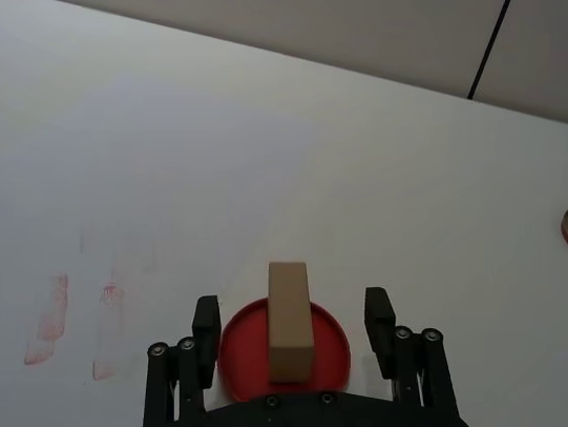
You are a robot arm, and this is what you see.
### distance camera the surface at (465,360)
About 232 mm.

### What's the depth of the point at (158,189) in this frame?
Maybe 302 mm.

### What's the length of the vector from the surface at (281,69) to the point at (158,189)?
Around 222 mm.

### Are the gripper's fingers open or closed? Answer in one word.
Open

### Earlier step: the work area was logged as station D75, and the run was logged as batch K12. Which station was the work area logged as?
Station D75

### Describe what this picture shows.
A black two-fingered gripper is positioned around a tan block and a round red object on a white surface that has some reddish smears.

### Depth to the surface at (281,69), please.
Roughly 449 mm.

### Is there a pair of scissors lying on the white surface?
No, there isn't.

